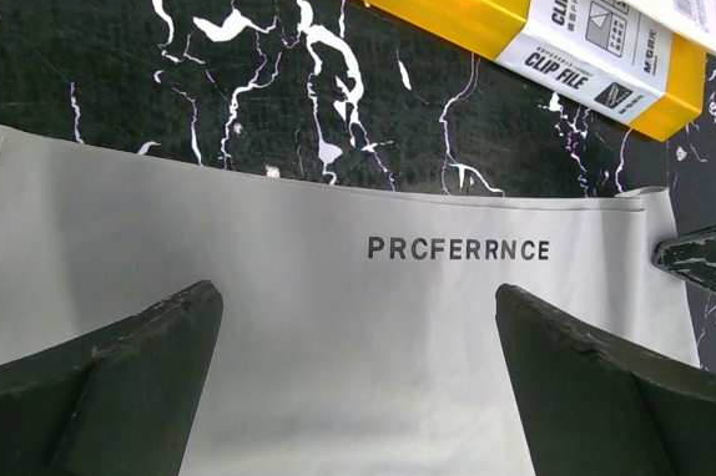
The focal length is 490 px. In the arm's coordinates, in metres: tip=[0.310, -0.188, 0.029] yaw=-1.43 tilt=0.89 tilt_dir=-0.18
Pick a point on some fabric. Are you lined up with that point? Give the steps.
Fabric: pixel (358, 411)
Spot straight below the gripper: (336, 290)
Error right in the image ≈ 0.009 m
Error up in the image ≈ -0.044 m
Image right, in the arm's axes = (cos(yaw), sin(yaw)) = (cos(-1.43), sin(-1.43)) = (0.140, -0.990)
Image up, in the arm's axes = (-sin(yaw), cos(yaw)) = (0.990, 0.140)
Move = error right * image right + error up * image up = 0.009 * (0.140, -0.990) + (-0.044) * (0.990, 0.140) = (-0.042, -0.015) m
Target = tip + move = (0.310, -0.188) + (-0.042, -0.015) = (0.268, -0.203) m
Length of the move = sqrt((-0.042)^2 + (-0.015)^2) = 0.045 m
Lined up (within 0.02 m)? 0.045 >= 0.02, so no
